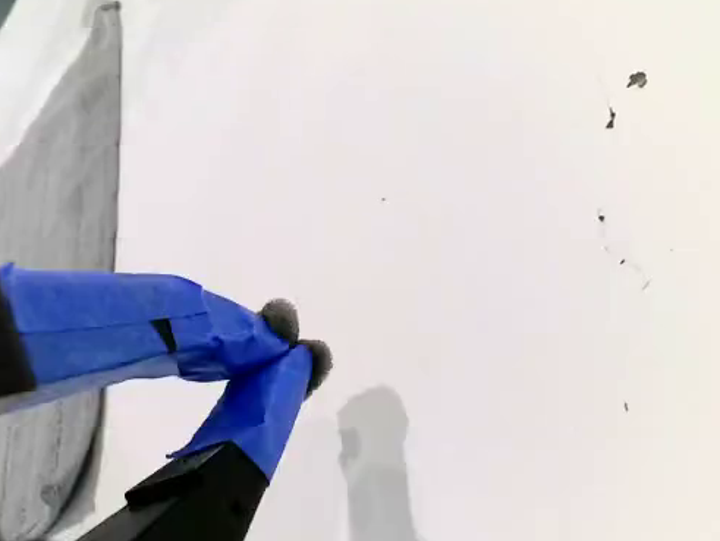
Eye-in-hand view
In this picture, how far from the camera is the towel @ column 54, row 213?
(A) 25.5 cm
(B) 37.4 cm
B
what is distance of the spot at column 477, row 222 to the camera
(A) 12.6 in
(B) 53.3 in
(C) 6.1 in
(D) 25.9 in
C
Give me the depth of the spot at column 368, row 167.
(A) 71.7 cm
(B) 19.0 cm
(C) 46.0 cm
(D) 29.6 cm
B
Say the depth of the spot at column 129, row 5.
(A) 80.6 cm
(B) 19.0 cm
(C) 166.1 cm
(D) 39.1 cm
D
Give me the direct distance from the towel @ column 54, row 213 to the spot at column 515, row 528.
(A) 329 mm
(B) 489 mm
A
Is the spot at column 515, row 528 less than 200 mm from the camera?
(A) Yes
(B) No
A
